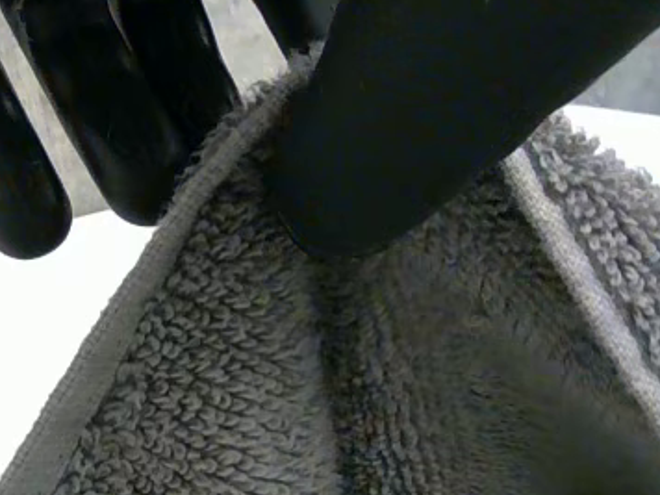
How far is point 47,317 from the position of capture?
0.48 meters

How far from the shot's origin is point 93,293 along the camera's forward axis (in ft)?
1.69

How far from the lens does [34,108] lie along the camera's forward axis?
2.103ft

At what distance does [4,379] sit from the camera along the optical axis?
0.40 m

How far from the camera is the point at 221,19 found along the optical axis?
716 millimetres

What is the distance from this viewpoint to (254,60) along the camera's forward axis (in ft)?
2.46

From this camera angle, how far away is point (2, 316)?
48.7cm
